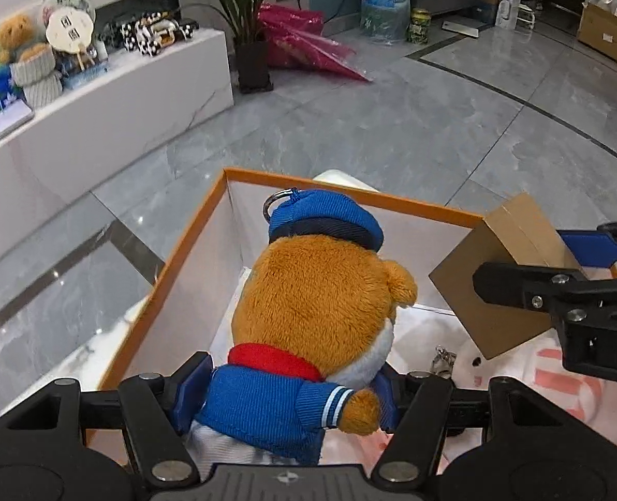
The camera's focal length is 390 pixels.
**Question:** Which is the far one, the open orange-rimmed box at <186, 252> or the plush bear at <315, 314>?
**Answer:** It would be the open orange-rimmed box.

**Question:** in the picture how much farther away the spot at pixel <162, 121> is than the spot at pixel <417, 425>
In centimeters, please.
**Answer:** Roughly 107.6 cm farther from the camera.

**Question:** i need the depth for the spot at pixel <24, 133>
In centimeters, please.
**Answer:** 79.1 cm.

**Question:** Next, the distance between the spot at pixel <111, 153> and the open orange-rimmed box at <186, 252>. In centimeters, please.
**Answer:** It comes to 103.4 cm.

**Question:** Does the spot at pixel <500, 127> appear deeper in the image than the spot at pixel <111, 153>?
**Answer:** yes

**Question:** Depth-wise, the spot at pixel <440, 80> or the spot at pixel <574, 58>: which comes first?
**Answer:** The spot at pixel <440, 80> is closest.

